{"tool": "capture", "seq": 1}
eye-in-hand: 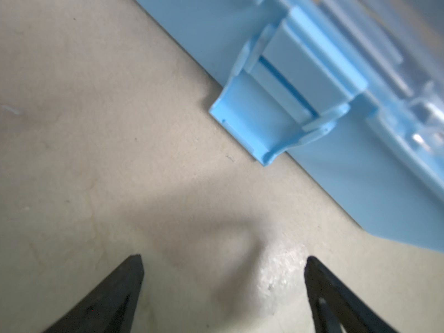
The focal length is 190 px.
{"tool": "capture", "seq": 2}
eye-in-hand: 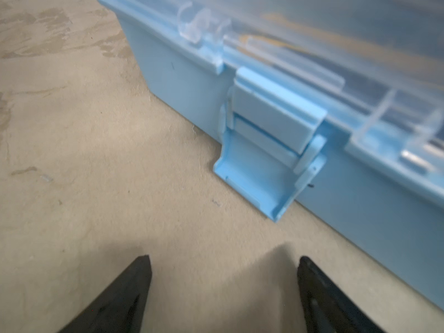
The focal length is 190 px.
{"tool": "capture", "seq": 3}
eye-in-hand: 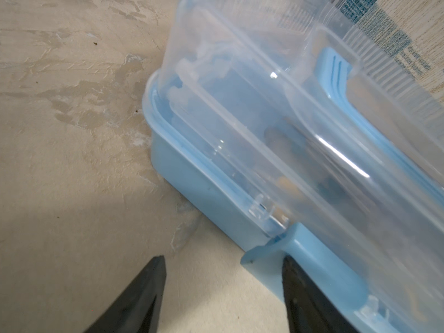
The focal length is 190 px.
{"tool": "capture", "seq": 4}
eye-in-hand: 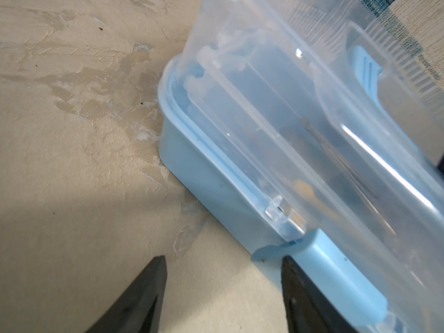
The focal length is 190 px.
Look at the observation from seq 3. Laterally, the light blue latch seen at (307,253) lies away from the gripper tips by 4.1 cm right.
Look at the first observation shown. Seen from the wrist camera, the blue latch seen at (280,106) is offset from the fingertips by 2.8 cm right.
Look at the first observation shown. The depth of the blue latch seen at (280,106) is 8.7 cm.
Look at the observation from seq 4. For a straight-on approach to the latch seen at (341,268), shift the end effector 5.6 cm right and 0.7 cm up.
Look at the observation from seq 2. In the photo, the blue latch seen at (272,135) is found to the right of the gripper.
